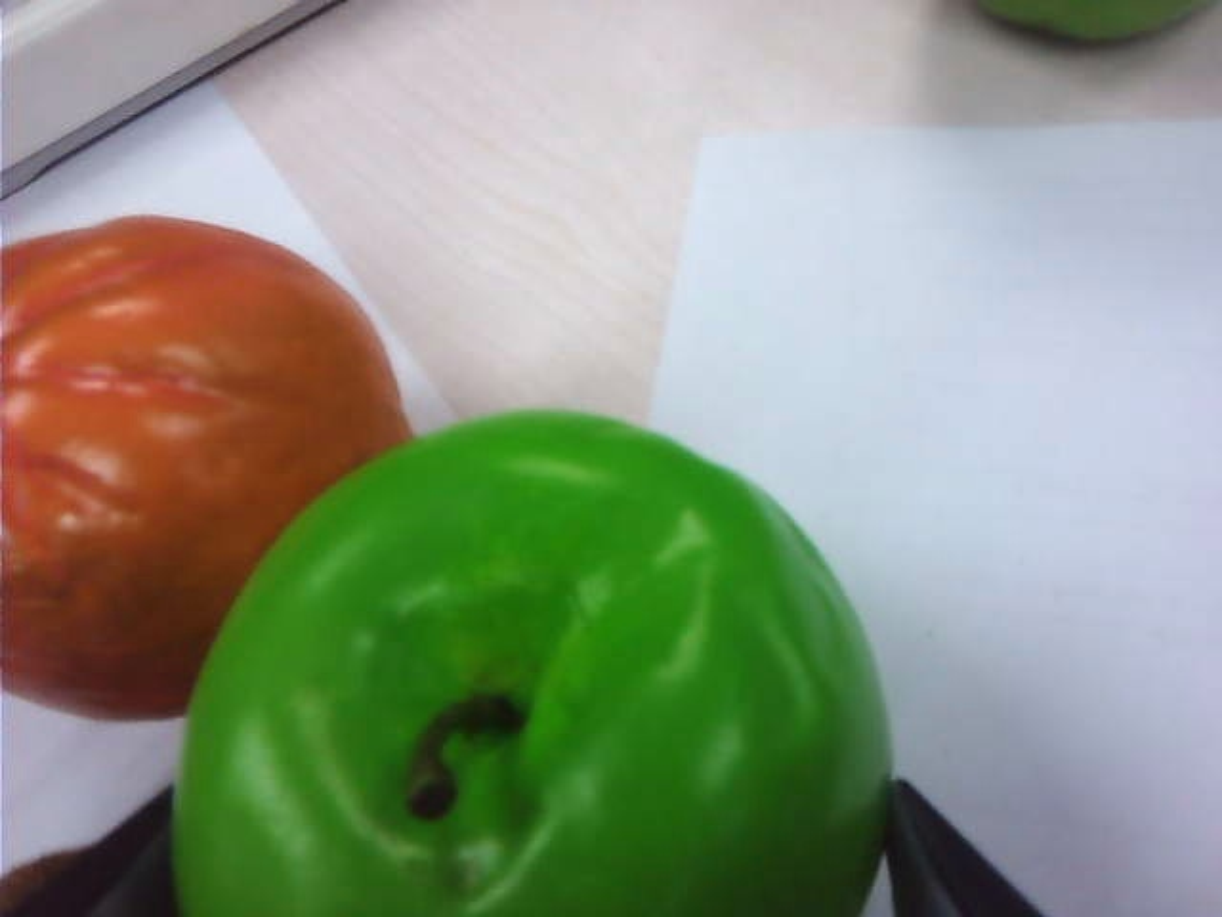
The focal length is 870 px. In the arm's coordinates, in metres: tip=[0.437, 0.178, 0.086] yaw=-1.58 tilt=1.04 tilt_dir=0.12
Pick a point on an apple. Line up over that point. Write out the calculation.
Apple: at (535, 669)
Spot straight below the gripper: (541, 793)
Gap right in the picture ≈ 0.005 m
Gap up in the picture ≈ 0.009 m
Picture right, in the arm's axes = (cos(yaw), sin(yaw)) = (cos(-1.58), sin(-1.58)) = (-0.009, -1.000)
Picture up, in the arm's axes = (-sin(yaw), cos(yaw)) = (1.000, -0.009)
Move = gap right × picture right + gap up × picture up = 0.005 × (-0.009, -1.000) + 0.009 × (1.000, -0.009) = (0.009, -0.005) m
New position = tip + move = (0.437, 0.178) + (0.009, -0.005) = (0.446, 0.173) m
Length of the move = √(0.009² + (-0.005)²) = 0.010 m
Lined up before the move (within 0.02 m)? 0.010 < 0.02, so yes
